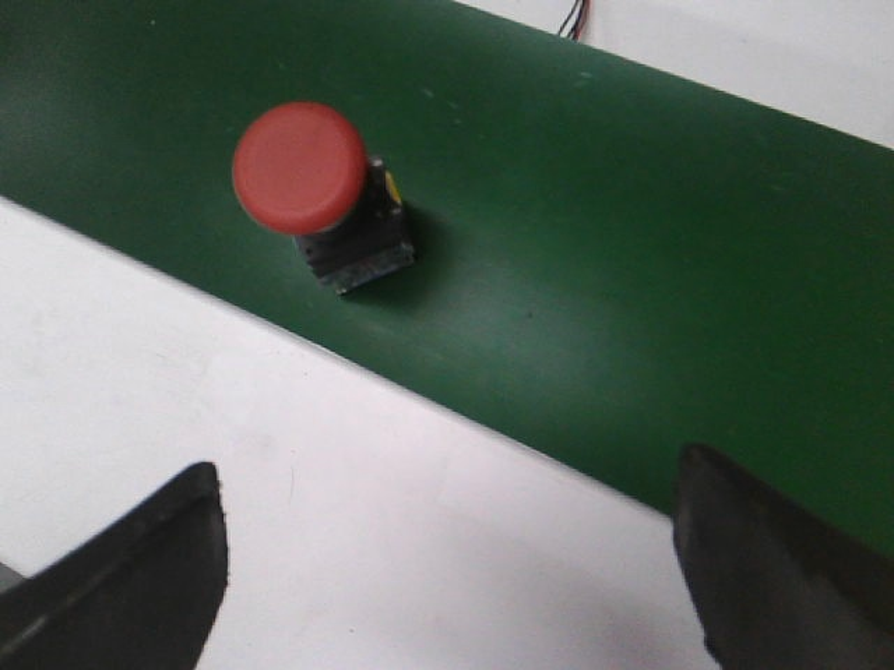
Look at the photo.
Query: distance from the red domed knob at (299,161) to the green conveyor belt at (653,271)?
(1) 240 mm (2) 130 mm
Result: (2) 130 mm
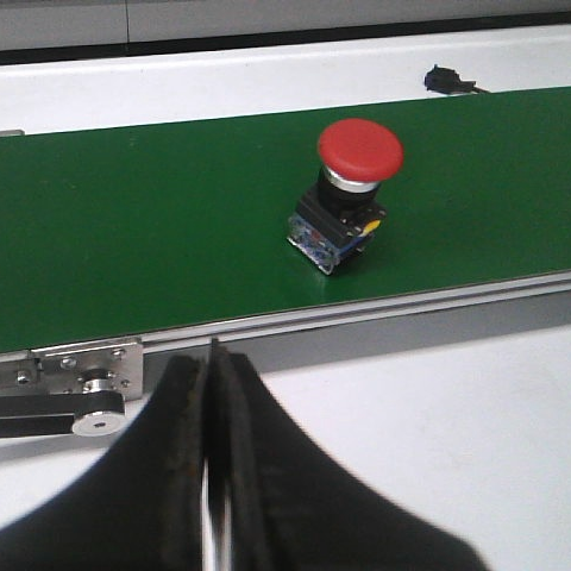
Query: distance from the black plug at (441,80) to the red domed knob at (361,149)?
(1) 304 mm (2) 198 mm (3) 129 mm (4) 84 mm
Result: (1) 304 mm
